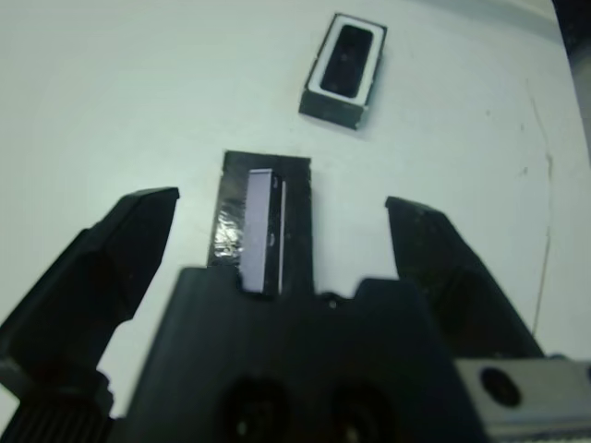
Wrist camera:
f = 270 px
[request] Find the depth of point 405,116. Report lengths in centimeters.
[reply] 23.8 cm
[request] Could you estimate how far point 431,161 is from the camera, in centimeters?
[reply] 22.1 cm
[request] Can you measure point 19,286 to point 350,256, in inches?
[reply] 7.7 in
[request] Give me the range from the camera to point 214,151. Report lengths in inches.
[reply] 7.9 in
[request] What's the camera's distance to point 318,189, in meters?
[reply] 0.198 m
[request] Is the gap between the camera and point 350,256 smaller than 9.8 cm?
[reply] no
